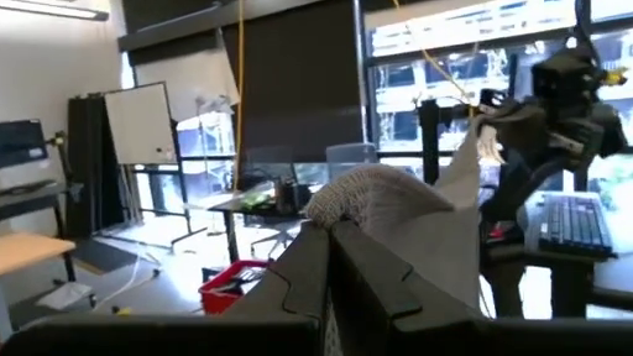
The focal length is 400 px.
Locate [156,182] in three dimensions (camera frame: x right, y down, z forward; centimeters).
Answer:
(-190.5, 5.2, 462.8)

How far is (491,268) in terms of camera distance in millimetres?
740

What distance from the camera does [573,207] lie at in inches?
49.54

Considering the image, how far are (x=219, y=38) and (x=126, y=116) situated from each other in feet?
4.676

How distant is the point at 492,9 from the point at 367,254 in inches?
133.30

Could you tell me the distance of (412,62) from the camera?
10.773 ft

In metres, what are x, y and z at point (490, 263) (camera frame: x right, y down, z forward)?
(0.309, 0.154, 0.738)

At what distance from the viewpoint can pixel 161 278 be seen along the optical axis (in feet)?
11.815

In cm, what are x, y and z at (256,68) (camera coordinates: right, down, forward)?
(-58.0, -104.9, 378.8)

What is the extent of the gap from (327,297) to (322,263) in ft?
0.043

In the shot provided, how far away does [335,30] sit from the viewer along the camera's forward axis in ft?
11.193

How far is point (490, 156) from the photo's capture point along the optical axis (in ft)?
1.696

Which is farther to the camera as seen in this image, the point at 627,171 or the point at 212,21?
the point at 212,21

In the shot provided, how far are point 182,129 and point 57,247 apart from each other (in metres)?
2.441

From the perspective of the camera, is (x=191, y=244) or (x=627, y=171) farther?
(x=191, y=244)

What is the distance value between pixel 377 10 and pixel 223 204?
2013mm

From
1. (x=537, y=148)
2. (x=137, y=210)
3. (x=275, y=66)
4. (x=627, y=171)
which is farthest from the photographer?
(x=137, y=210)

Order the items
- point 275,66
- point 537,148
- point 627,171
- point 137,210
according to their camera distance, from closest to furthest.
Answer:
point 537,148 → point 627,171 → point 275,66 → point 137,210

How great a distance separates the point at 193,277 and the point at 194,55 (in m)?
2.270

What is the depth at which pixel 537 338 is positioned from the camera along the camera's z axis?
35 mm

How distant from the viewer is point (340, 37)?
3.405 m

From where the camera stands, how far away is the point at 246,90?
152.58 inches
